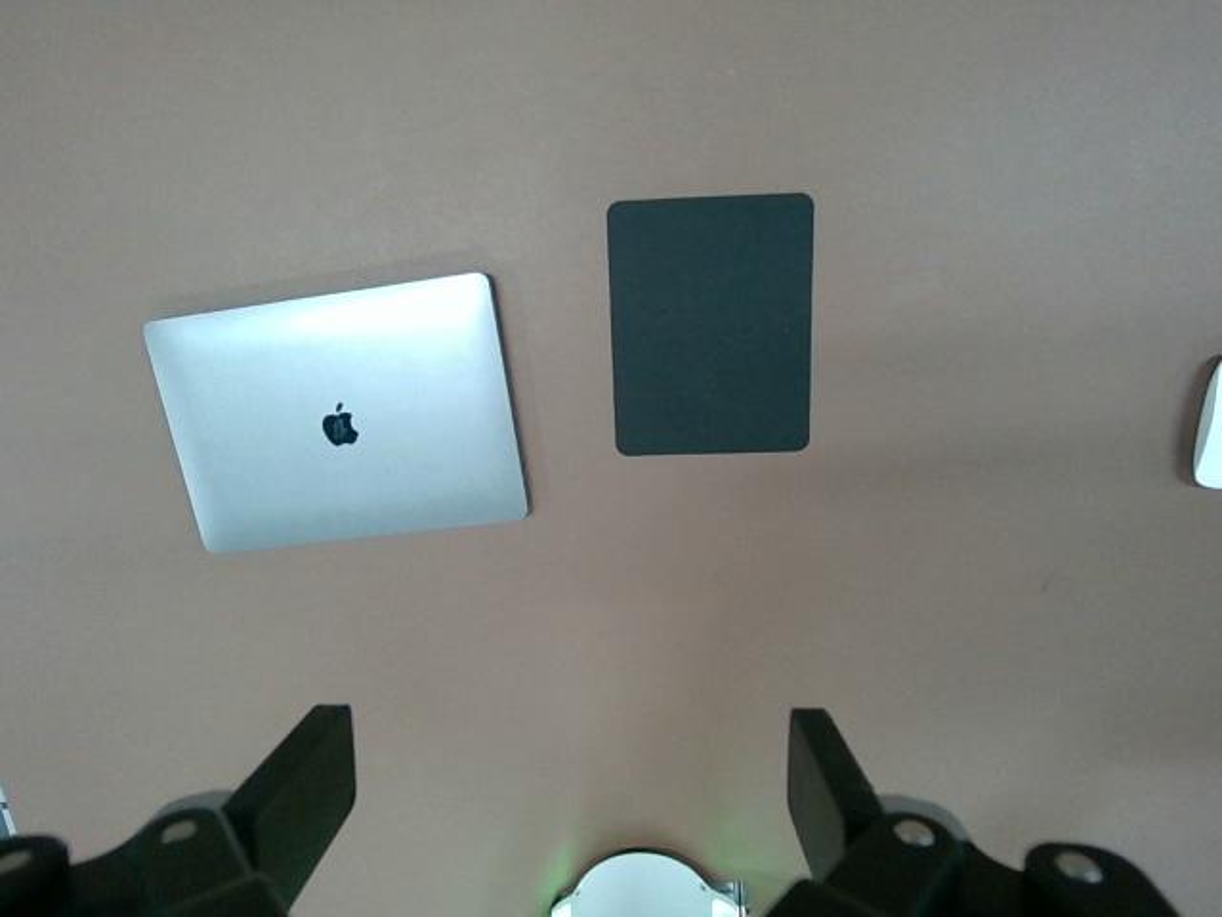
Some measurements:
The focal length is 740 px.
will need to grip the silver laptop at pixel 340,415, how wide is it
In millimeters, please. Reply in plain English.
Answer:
Width-wise, the silver laptop at pixel 340,415 comes in at 213 millimeters.
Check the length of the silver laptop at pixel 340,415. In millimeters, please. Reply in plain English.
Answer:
The real-world length of the silver laptop at pixel 340,415 comes to approximately 307 millimeters.
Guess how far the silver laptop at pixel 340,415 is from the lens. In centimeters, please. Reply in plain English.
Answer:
The camera is separated from the silver laptop at pixel 340,415 by 63.5 centimeters.
